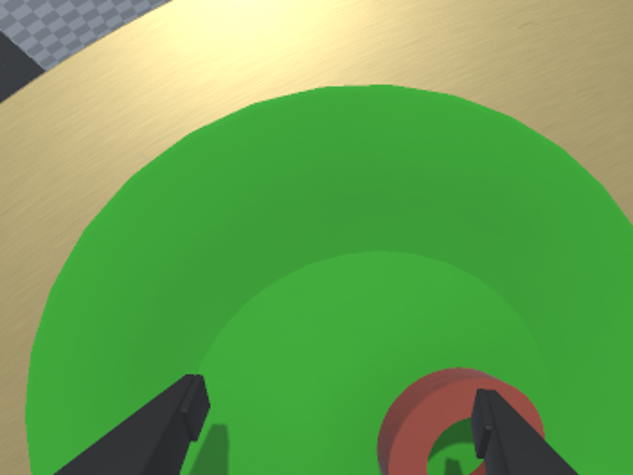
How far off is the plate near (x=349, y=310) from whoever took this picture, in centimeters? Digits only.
16.6
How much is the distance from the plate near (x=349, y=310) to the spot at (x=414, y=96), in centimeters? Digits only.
7.4
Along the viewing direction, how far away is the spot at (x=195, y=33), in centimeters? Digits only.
17.1
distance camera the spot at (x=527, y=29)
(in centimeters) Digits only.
18.3
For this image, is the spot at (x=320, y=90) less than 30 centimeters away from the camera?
Yes.
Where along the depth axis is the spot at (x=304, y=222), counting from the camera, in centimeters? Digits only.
16.2
